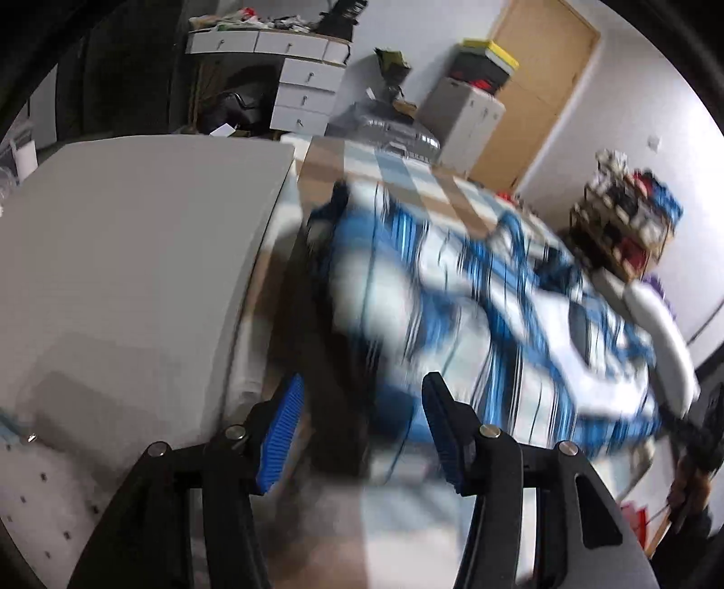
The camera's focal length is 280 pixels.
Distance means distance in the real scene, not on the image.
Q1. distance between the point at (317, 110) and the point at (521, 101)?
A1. Approx. 1.567 metres

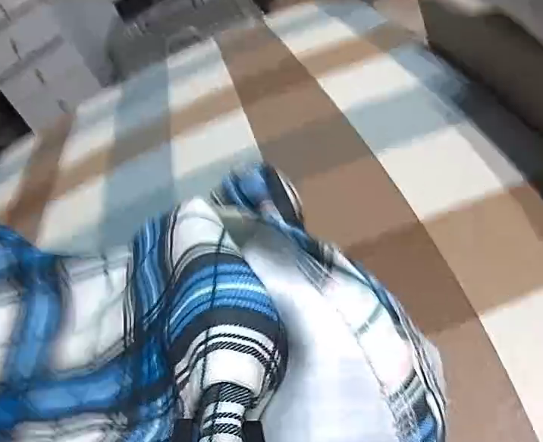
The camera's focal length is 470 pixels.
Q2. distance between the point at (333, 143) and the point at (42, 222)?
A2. Approx. 0.229 metres

